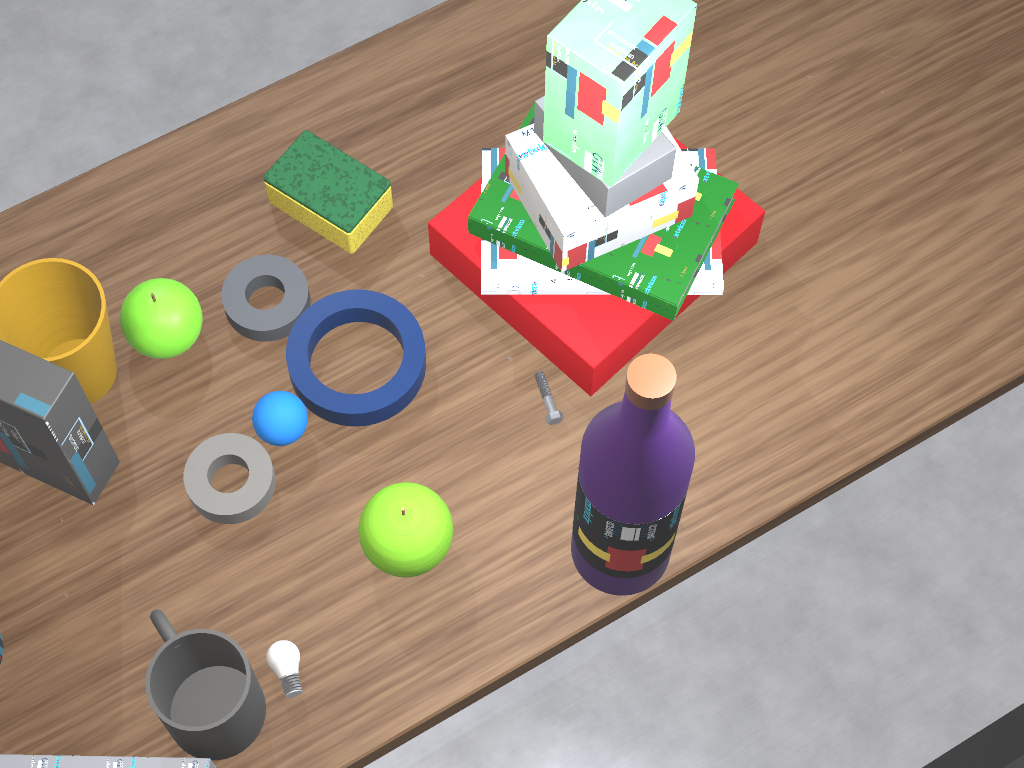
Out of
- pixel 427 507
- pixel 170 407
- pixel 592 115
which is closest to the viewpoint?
pixel 592 115

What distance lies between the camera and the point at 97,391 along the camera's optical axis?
134.8cm

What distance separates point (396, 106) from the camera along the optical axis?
1485 mm

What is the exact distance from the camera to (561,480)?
1.336 metres

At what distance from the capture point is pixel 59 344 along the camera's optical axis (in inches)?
54.28

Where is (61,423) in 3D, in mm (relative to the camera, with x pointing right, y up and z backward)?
(-316, -28, -1210)

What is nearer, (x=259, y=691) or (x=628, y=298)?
(x=259, y=691)

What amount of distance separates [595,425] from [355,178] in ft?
1.250

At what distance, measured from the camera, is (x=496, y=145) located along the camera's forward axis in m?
1.468

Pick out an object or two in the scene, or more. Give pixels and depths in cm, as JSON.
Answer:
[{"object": "sponge", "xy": [328, 191], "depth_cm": 140.1}, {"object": "ball", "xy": [280, 418], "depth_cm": 131.3}]

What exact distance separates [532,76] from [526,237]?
229 mm

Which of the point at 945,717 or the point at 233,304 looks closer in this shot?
the point at 233,304

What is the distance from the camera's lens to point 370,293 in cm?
137.9

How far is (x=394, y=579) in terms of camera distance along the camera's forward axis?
1.300 m

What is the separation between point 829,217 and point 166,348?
0.554 m

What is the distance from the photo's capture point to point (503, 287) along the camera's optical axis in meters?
1.339

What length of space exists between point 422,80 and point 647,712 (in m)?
0.838

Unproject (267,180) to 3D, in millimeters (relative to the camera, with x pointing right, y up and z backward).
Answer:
(-199, 166, -1406)
